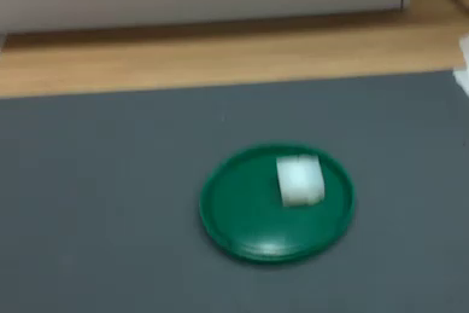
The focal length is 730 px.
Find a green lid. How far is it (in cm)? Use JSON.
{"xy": [275, 204], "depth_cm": 41.5}
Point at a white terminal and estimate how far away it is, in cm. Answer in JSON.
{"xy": [300, 183], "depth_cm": 42.2}
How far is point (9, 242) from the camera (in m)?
0.413
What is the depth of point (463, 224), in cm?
39.9
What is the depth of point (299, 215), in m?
0.408
